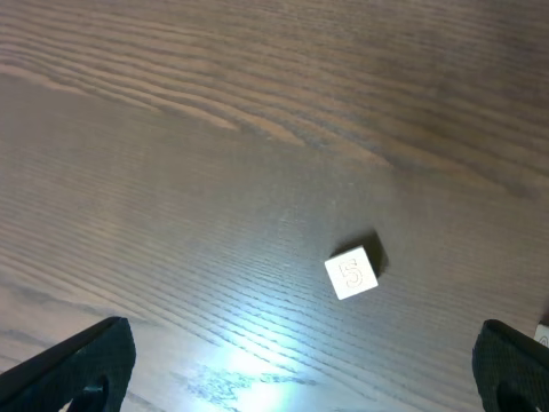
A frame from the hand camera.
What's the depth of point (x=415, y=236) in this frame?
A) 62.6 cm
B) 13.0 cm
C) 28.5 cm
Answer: C
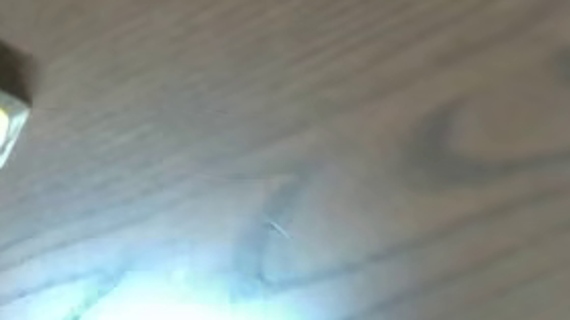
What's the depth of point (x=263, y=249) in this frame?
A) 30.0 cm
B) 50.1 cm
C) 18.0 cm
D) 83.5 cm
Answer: A
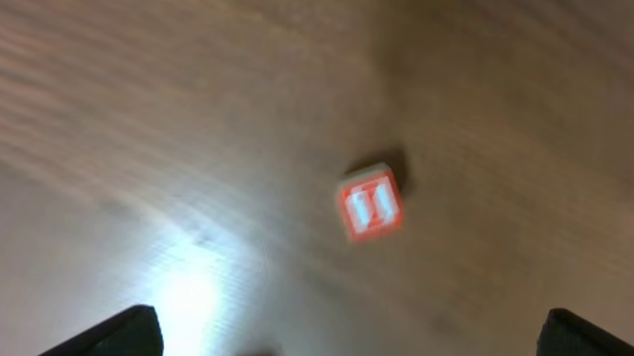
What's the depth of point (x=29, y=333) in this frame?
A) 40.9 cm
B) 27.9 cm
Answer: B
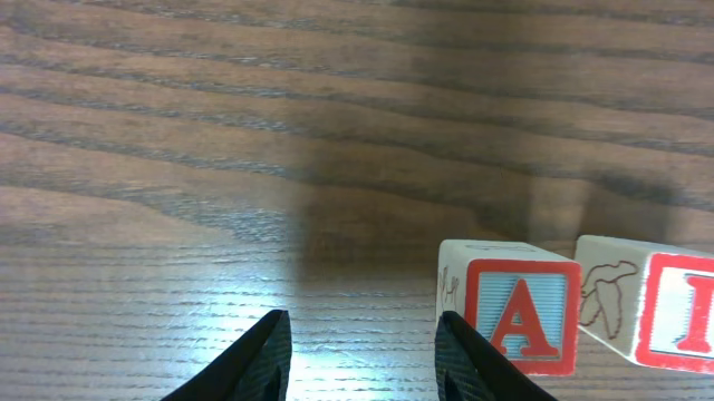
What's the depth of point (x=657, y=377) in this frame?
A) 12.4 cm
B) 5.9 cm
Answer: A
